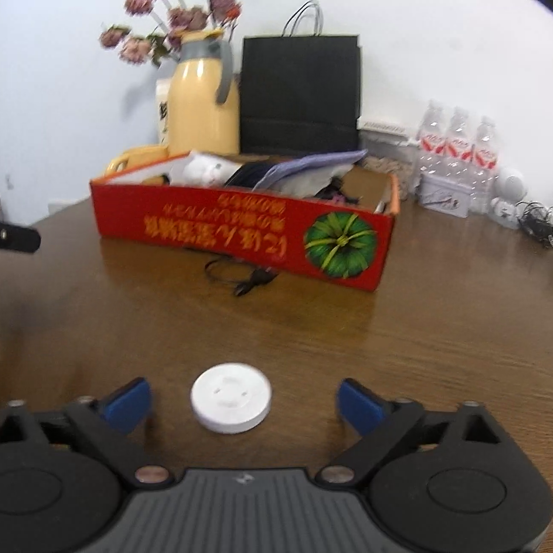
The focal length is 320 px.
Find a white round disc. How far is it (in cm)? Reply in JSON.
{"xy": [232, 394], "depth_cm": 15.4}
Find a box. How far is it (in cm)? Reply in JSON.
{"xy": [341, 244], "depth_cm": 23.9}
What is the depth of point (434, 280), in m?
0.276
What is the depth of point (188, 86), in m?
0.455
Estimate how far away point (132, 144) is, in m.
0.848
